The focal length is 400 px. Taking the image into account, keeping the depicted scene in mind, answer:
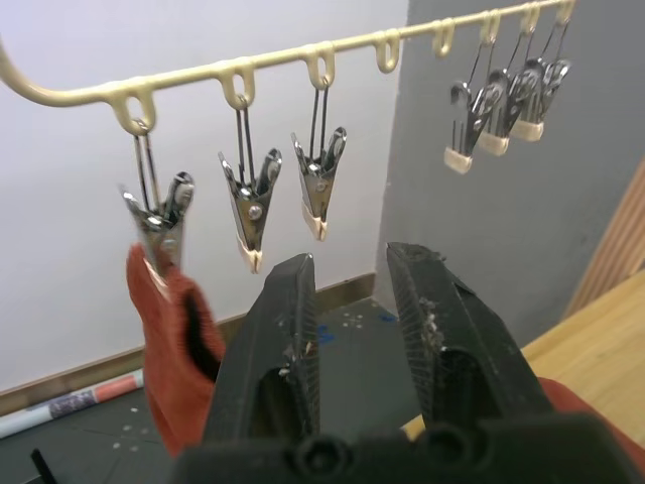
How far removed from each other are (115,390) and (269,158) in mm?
944

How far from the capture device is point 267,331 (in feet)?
0.240

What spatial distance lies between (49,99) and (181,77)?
3.9 cm

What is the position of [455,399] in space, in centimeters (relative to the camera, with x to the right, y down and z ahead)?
(2.2, 2.7, 6.8)

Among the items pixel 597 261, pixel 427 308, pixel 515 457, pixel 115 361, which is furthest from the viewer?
pixel 115 361

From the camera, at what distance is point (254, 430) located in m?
0.061

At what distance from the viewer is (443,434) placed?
0.168 feet

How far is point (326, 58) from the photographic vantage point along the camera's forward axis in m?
0.155

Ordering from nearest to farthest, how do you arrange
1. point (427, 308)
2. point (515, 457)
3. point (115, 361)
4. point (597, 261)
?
point (515, 457)
point (427, 308)
point (597, 261)
point (115, 361)

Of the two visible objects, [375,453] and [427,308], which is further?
[427,308]

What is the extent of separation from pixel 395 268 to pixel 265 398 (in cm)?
4.1

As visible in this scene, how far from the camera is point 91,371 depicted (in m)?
0.896

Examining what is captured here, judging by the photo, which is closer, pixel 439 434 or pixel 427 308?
pixel 439 434

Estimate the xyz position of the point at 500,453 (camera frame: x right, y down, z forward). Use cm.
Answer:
(2.0, 2.5, 4.6)

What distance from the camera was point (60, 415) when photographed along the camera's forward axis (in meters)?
0.852

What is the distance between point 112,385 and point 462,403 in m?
1.023

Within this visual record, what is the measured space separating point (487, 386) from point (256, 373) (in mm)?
36

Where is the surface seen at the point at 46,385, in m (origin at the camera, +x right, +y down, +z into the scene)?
(-0.608, 0.318, 0.858)

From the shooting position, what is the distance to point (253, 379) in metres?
0.064

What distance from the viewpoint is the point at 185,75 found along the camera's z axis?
128 millimetres

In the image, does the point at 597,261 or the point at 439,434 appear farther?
the point at 597,261

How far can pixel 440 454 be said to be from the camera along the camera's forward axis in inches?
1.93
